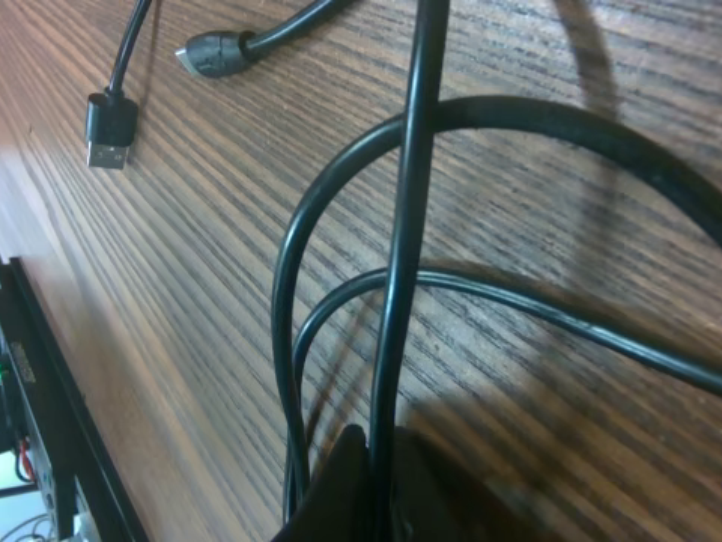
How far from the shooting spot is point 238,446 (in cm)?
15.4

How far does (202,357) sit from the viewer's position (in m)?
0.164

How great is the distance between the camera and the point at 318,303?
0.106 meters

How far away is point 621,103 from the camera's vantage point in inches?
2.32

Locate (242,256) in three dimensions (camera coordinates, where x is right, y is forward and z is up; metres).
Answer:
(-0.032, 0.134, 0.004)

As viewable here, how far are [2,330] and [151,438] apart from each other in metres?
0.210

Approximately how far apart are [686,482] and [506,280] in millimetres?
35

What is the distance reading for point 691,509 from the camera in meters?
0.060

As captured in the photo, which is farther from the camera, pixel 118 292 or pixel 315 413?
pixel 118 292

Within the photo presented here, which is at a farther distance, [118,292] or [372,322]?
[118,292]

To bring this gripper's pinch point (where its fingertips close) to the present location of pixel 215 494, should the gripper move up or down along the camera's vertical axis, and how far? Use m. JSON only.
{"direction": "down", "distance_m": 0.044}

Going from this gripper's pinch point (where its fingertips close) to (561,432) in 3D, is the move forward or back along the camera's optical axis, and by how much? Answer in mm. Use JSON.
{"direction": "back", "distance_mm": 24}

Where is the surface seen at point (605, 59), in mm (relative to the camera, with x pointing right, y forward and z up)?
(31, 60, 27)

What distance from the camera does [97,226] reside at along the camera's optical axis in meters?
0.233

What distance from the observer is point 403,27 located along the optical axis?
0.082 metres

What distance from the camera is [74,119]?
0.774 feet

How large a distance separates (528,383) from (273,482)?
0.308ft

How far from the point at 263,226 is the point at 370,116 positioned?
0.149ft

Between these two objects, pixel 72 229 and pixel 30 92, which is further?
pixel 30 92

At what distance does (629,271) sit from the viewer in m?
0.061

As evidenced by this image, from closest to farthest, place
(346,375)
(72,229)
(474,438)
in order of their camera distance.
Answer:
(474,438) → (346,375) → (72,229)

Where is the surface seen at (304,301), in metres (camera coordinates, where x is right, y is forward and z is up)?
(-0.013, 0.115, -0.007)

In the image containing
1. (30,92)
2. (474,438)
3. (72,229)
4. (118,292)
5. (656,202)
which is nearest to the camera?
(656,202)

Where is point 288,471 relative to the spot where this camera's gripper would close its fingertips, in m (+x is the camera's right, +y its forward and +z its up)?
(-0.022, 0.031, -0.017)

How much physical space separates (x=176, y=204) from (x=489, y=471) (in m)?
0.127

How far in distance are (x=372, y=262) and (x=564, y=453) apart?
0.156 feet

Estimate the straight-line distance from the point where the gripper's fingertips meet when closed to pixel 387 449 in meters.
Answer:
0.022
